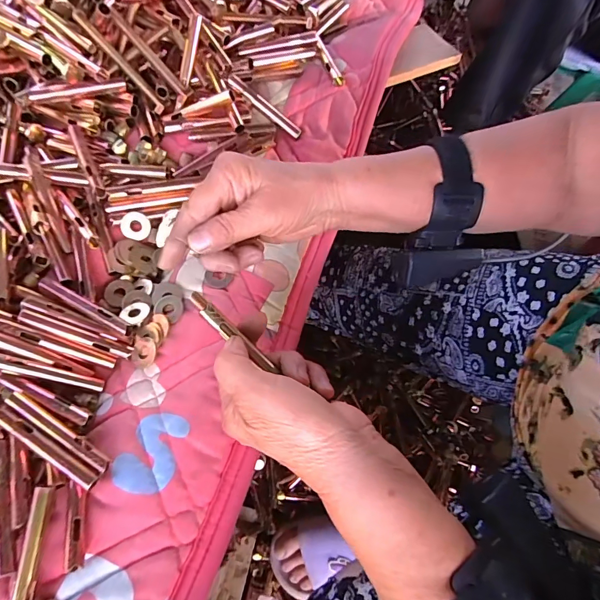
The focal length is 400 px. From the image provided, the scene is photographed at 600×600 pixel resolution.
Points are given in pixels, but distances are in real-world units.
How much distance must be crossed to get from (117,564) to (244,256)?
220 millimetres

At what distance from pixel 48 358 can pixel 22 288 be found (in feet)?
0.230

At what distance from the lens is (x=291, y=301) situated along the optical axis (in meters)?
0.350

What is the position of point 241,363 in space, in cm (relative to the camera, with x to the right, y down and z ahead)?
(-3.3, 3.7, 22.5)

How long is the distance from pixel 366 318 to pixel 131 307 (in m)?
0.327

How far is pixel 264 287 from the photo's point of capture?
0.341m

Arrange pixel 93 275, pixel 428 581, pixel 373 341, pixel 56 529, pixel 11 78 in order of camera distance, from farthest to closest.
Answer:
pixel 373 341 → pixel 11 78 → pixel 93 275 → pixel 56 529 → pixel 428 581

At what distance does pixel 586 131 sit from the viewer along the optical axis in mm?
273

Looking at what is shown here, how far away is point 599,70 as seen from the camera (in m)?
0.800

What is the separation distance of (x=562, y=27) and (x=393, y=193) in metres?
0.474

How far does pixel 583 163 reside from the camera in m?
0.275

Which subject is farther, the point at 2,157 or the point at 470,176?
the point at 2,157

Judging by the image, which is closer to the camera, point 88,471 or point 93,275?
point 88,471

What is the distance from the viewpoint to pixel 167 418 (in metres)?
0.287

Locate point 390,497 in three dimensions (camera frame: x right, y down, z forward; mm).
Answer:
(45, 98, 193)

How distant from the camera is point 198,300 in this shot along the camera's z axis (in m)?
0.261

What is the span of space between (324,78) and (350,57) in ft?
0.135

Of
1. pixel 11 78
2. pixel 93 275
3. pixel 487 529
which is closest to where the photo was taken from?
pixel 487 529

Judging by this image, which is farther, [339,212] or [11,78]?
[11,78]

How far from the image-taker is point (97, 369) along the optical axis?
1.019 ft

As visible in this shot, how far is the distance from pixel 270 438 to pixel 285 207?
0.468 feet

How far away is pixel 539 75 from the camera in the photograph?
0.627 meters

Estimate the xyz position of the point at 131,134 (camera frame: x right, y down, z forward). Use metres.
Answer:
(-0.164, -0.160, 0.400)
